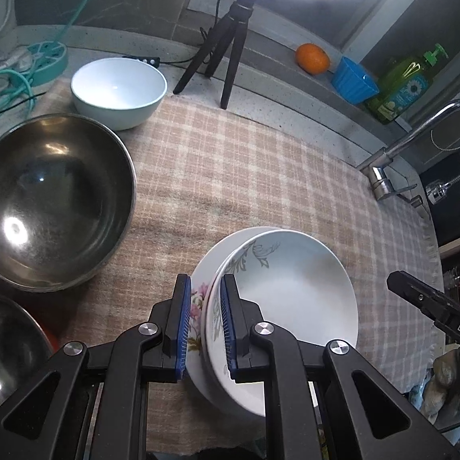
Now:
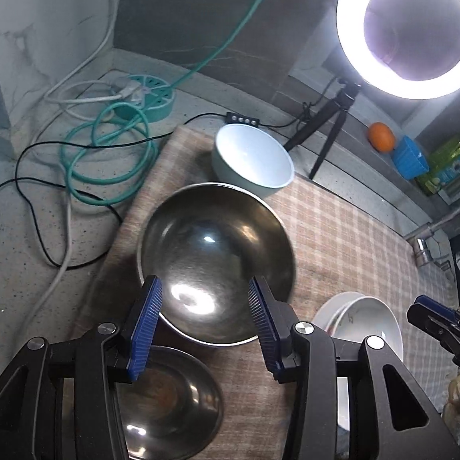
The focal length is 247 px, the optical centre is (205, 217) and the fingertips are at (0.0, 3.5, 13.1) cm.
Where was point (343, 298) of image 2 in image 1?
[248, 235]
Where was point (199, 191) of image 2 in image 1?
[26, 130]
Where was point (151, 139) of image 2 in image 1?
[32, 98]
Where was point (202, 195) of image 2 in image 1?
[32, 133]
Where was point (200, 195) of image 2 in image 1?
[29, 133]
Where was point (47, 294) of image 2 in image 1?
out of view
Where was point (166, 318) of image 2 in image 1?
out of view
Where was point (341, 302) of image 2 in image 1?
[244, 239]
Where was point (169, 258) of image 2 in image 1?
[1, 204]
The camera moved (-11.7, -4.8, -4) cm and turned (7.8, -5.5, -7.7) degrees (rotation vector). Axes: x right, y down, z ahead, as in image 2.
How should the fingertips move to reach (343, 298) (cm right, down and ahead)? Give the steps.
Same point in image 1: (248, 235)
Lens distortion: too large to triangulate
Depth by eye ≈ 27.4 cm
Right of the camera ≈ 18.0 cm
Down from the camera ≈ 10.7 cm
From the fingertips = (right, down, depth) − fingertips = (18.0, 10.7, 27.4) − (0.0, 3.5, 13.1) = (18.0, 7.2, 14.3) cm
Between the fingers? no
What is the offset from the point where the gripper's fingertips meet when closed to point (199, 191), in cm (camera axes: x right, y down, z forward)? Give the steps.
Same point in image 1: (26, 130)
Lens distortion: too large to triangulate
Depth by eye ≈ 22.4 cm
Right of the camera = (x − centre x) × depth / focal length = (199 − 205) × 22.4 / 247 = -0.5 cm
Down from the camera = (y − centre y) × depth / focal length = (191 − 217) × 22.4 / 247 = -2.4 cm
From the fingertips = (right, down, depth) − fingertips = (-0.5, -2.4, 22.4) − (0.0, 3.5, 13.1) = (-0.5, -5.9, 9.3) cm
Between the fingers? no
